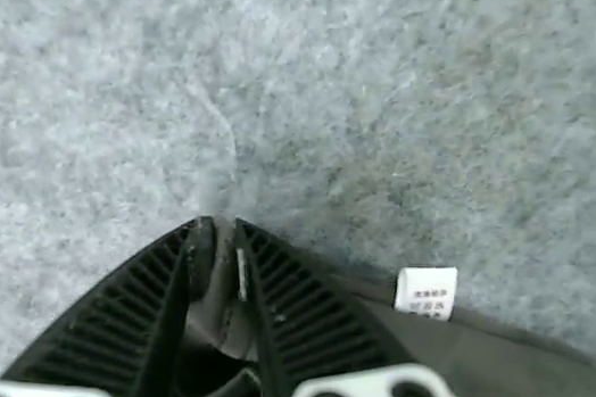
Q: Jaw opening for the white label at pixel 424,294?
A: 16 millimeters
Q: Which is nearer to the camera, would you say: the dark shirt at pixel 504,362 or the grey table at pixel 232,19?
Options: the grey table | the dark shirt
A: the grey table
Q: distance camera the white label at pixel 424,294
Options: 139 millimeters | 233 millimeters | 393 millimeters
A: 139 millimeters
